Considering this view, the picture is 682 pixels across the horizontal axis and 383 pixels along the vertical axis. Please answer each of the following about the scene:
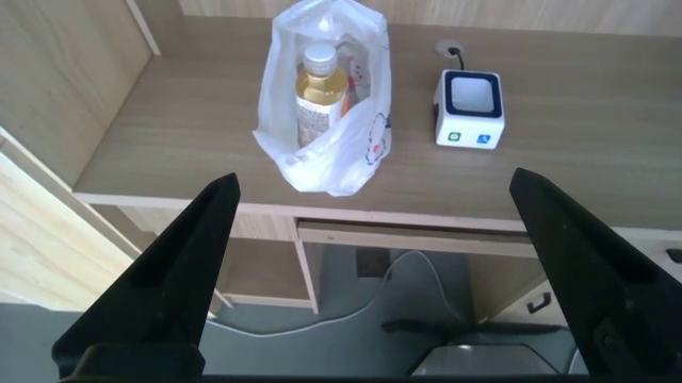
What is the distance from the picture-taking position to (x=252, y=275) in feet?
3.52

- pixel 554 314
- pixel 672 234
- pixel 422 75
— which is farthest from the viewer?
pixel 554 314

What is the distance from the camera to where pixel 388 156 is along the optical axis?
1.809 ft

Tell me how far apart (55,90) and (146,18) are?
0.24 metres

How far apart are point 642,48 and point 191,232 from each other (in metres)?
0.95

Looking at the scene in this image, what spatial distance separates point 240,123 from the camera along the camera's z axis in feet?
1.94

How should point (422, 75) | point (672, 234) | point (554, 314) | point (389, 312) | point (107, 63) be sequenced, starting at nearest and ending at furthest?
1. point (672, 234)
2. point (107, 63)
3. point (422, 75)
4. point (554, 314)
5. point (389, 312)

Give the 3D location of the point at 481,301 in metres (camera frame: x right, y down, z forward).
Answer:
(0.432, 0.299, 1.048)

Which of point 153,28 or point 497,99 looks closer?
point 497,99

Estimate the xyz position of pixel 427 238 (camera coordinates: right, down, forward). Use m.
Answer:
(0.151, 0.063, 0.580)

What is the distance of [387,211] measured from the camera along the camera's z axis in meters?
0.50

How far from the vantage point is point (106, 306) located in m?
0.08

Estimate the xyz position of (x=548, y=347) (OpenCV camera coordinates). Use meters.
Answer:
(0.644, 0.442, 1.063)

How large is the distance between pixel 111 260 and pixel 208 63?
1.417ft

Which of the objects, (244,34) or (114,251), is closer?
(114,251)

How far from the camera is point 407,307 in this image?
1116mm

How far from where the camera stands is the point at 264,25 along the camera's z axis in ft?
2.46

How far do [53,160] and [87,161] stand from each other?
61 mm

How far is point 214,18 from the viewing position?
0.76 metres

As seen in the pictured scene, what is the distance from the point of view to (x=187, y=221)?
101mm

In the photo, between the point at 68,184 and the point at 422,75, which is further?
the point at 422,75

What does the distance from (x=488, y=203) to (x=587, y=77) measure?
0.38 metres

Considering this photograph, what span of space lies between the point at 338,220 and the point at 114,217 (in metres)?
0.38
